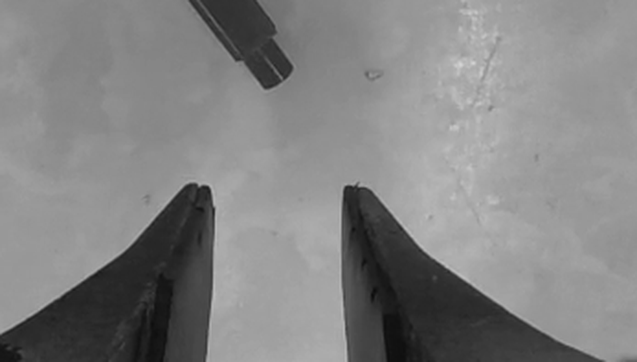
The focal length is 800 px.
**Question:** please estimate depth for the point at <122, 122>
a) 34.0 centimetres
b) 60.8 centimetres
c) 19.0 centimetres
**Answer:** c

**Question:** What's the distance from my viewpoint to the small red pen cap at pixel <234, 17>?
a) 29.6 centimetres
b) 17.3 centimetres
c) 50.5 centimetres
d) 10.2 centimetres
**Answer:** b

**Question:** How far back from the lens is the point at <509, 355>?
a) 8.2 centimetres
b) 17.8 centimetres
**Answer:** a

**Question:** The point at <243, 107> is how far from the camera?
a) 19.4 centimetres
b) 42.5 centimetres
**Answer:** a

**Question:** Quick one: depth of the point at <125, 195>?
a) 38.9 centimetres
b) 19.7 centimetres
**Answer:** b

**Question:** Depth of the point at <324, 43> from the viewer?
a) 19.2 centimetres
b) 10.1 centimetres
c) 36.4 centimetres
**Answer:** a

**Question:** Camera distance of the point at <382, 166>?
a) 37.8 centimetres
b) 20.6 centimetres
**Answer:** b

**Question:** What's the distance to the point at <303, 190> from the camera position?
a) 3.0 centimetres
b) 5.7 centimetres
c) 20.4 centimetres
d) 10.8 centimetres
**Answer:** c

